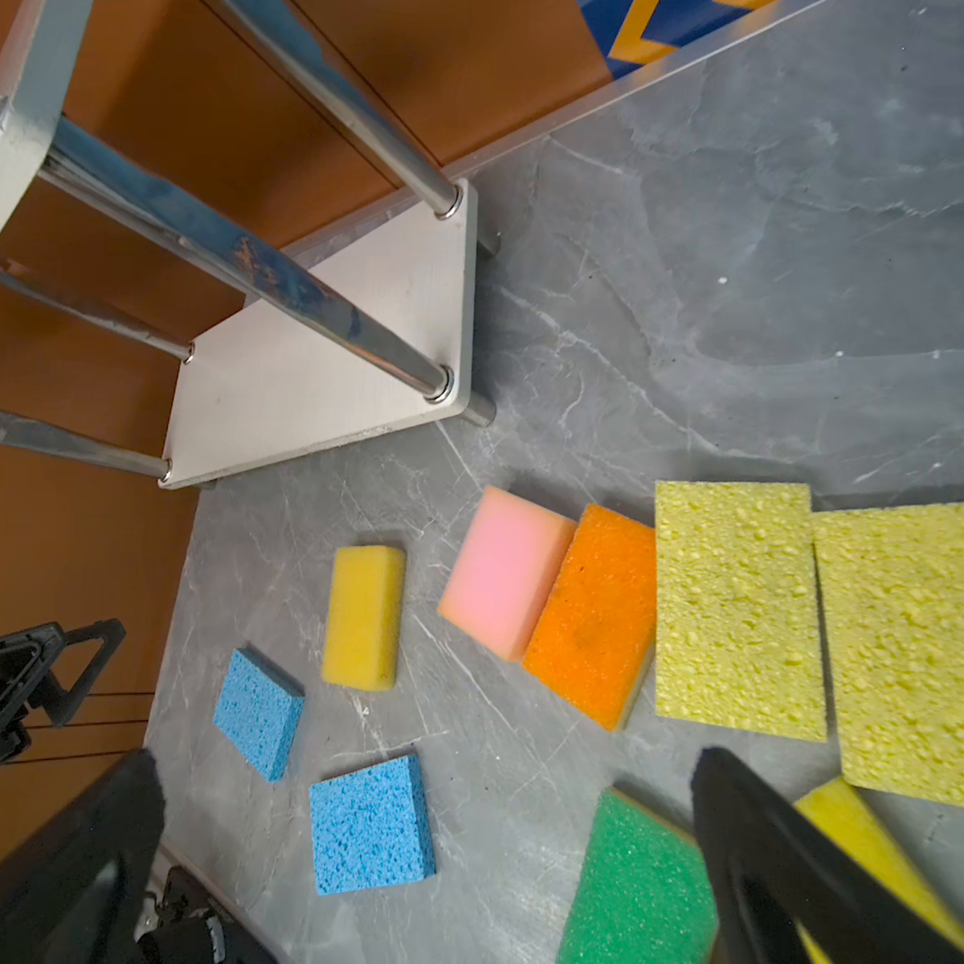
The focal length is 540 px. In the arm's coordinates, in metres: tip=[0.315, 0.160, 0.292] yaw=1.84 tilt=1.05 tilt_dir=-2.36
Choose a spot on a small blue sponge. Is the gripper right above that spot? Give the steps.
Small blue sponge: at (370, 835)
Where the gripper would land: (746, 723)
Error right in the image ≈ -0.280 m
Error up in the image ≈ -0.078 m
Image right, in the arm's axes = (cos(yaw), sin(yaw)) = (cos(1.84), sin(1.84)) = (-0.266, 0.964)
Image up, in the arm's axes = (-sin(yaw), cos(yaw)) = (-0.964, -0.266)
Move = error right × image right + error up × image up = -0.280 × (-0.266, 0.964) + (-0.078) × (-0.964, -0.266) = (0.150, -0.249) m
Target = tip + move = (0.315, 0.160) + (0.150, -0.249) = (0.465, -0.089) m
Distance to move = √(0.150² + (-0.249)²) = 0.291 m
Lined up (within 0.02 m)? 0.291 ≥ 0.02, so no
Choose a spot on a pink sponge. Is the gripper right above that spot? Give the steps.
Pink sponge: at (520, 537)
Where the gripper would land: (746, 723)
Error right in the image ≈ -0.116 m
Error up in the image ≈ 0.111 m
Image right, in the arm's axes = (cos(yaw), sin(yaw)) = (cos(1.84), sin(1.84)) = (-0.266, 0.964)
Image up, in the arm's axes = (-sin(yaw), cos(yaw)) = (-0.964, -0.266)
Move = error right × image right + error up × image up = -0.116 × (-0.266, 0.964) + 0.111 × (-0.964, -0.266) = (-0.076, -0.141) m
Target = tip + move = (0.315, 0.160) + (-0.076, -0.141) = (0.239, 0.019) m
Distance to move = √((-0.076)² + (-0.141)²) = 0.160 m
Lined up (within 0.02 m)? 0.160 ≥ 0.02, so no
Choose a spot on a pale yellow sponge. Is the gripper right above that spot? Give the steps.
Pale yellow sponge: at (740, 651)
Where the gripper would land: (746, 723)
Error right in the image ≈ 0.005 m
Error up in the image ≈ 0.033 m
Image right, in the arm's axes = (cos(yaw), sin(yaw)) = (cos(1.84), sin(1.84)) = (-0.266, 0.964)
Image up, in the arm's axes = (-sin(yaw), cos(yaw)) = (-0.964, -0.266)
Move = error right × image right + error up × image up = 0.005 × (-0.266, 0.964) + 0.033 × (-0.964, -0.266) = (-0.033, -0.004) m
Target = tip + move = (0.315, 0.160) + (-0.033, -0.004) = (0.282, 0.156) m
Distance to move = √((-0.033)² + (-0.004)²) = 0.033 m
Lined up (within 0.02 m)? 0.033 ≥ 0.02, so no
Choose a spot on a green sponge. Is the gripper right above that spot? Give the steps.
Green sponge: at (643, 908)
Where the gripper would land: (746, 723)
Error right in the image ≈ -0.068 m
Error up in the image ≈ -0.086 m
Image right, in the arm's axes = (cos(yaw), sin(yaw)) = (cos(1.84), sin(1.84)) = (-0.266, 0.964)
Image up, in the arm's axes = (-sin(yaw), cos(yaw)) = (-0.964, -0.266)
Move = error right × image right + error up × image up = -0.068 × (-0.266, 0.964) + (-0.086) × (-0.964, -0.266) = (0.101, -0.043) m
Target = tip + move = (0.315, 0.160) + (0.101, -0.043) = (0.416, 0.117) m
Distance to move = √(0.101² + (-0.043)²) = 0.110 m
Lined up (within 0.02 m)? 0.110 ≥ 0.02, so no
